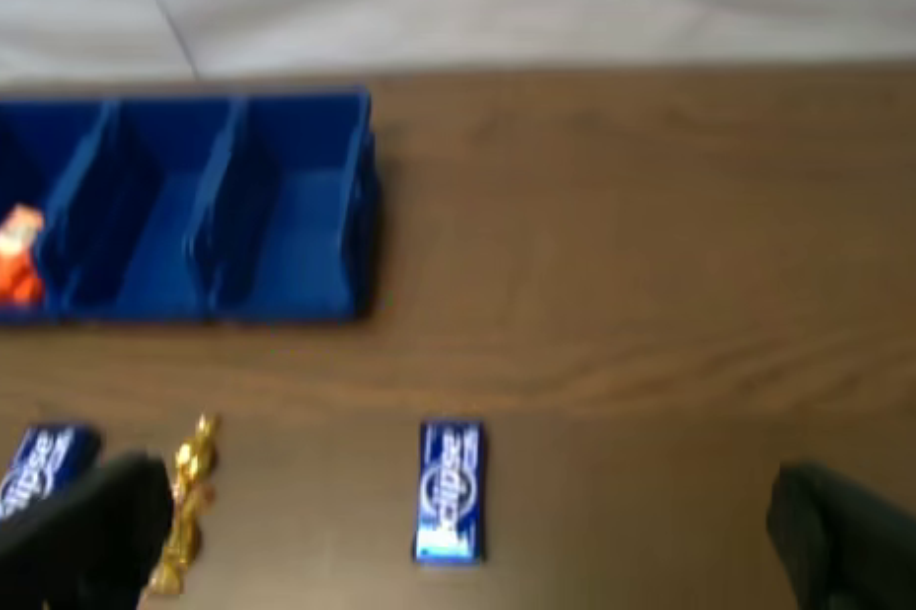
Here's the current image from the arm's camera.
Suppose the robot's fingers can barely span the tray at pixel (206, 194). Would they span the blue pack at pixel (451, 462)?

Yes

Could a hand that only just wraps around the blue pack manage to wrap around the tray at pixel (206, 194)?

No

